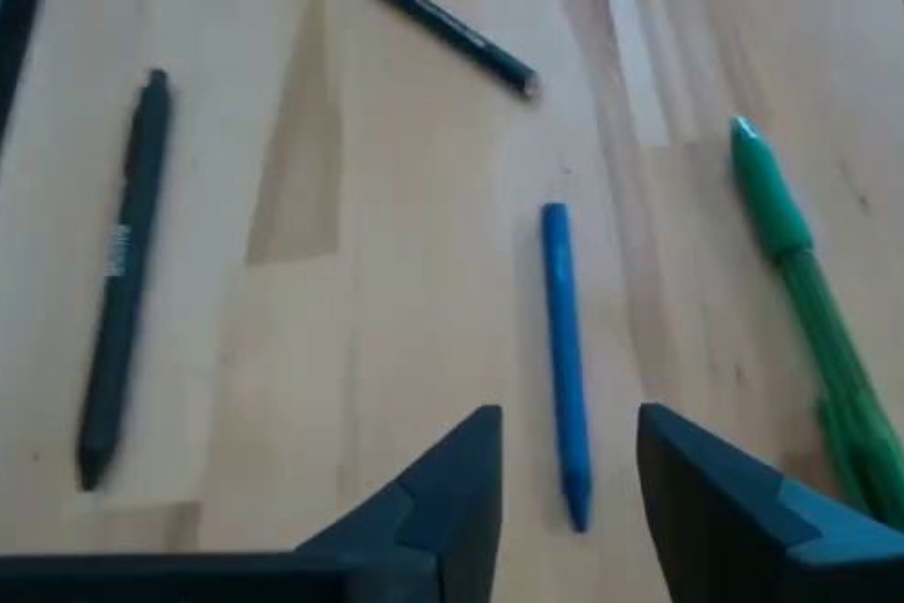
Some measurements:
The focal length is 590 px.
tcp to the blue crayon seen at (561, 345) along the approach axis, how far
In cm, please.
Roughly 4.9 cm.
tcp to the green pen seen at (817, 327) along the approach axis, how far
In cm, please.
Roughly 4.3 cm.
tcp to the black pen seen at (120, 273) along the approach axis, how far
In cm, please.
Roughly 8.1 cm.
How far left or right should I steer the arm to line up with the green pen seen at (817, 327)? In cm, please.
Right by 6.4 cm.
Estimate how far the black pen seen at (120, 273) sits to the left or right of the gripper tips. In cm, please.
Left by 13.6 cm.
